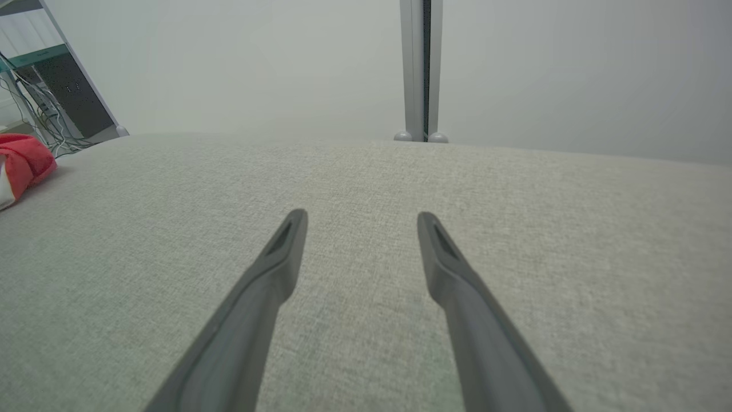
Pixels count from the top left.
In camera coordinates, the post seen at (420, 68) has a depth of four hundred ninety-seven millimetres.
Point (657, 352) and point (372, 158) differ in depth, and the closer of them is point (657, 352).
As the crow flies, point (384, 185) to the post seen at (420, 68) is three hundred seventy-one millimetres.
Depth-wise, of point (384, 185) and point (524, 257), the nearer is point (524, 257).
